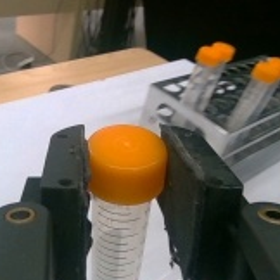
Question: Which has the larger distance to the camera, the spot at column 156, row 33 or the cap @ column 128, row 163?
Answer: spot at column 156, row 33

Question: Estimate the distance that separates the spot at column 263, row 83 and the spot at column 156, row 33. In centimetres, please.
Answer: 129.3

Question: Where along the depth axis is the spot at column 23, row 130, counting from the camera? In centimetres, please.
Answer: 40.9

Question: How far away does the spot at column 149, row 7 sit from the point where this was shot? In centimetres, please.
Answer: 158.4

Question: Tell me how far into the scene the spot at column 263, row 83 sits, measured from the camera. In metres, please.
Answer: 0.361

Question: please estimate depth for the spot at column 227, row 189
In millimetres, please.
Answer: 79

